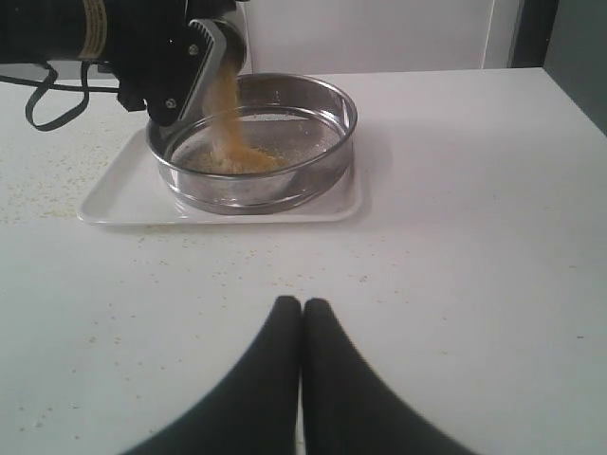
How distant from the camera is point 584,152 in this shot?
477mm

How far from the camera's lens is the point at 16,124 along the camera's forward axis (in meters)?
0.611

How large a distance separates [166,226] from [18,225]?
0.139 metres

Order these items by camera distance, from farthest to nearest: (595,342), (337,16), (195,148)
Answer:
(337,16)
(195,148)
(595,342)

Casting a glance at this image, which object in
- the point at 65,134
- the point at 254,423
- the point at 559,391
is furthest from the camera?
the point at 65,134

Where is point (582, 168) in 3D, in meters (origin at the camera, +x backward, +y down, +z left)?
(-0.453, -0.038, -0.269)

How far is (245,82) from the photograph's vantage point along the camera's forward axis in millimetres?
546

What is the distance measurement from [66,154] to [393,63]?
0.760 m

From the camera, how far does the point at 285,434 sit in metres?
0.063

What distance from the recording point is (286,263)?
0.368 m

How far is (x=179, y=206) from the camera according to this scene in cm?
43.5

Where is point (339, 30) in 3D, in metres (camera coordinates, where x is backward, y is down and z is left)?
(-1.028, -0.388, -0.081)

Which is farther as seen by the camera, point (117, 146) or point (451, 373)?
point (117, 146)

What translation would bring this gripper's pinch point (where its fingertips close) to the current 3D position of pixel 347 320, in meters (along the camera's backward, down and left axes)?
(-0.198, 0.045, -0.031)

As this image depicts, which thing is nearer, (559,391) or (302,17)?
(559,391)

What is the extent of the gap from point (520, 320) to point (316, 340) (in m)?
0.264

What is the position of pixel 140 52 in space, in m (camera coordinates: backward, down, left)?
(-0.333, -0.110, 0.114)

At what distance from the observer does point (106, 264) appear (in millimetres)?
379

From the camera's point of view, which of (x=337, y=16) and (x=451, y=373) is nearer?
(x=451, y=373)

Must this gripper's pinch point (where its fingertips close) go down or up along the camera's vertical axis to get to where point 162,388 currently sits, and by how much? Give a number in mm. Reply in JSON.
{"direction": "down", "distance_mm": 77}

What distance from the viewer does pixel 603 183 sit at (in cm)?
43.1

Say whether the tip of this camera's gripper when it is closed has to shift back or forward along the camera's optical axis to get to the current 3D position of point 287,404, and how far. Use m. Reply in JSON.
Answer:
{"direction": "back", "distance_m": 0.048}

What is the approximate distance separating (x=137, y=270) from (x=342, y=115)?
258mm

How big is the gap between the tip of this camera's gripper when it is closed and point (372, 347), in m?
0.194

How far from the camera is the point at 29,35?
28.6 cm

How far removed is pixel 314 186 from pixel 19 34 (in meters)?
0.238

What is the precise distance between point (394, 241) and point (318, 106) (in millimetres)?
216
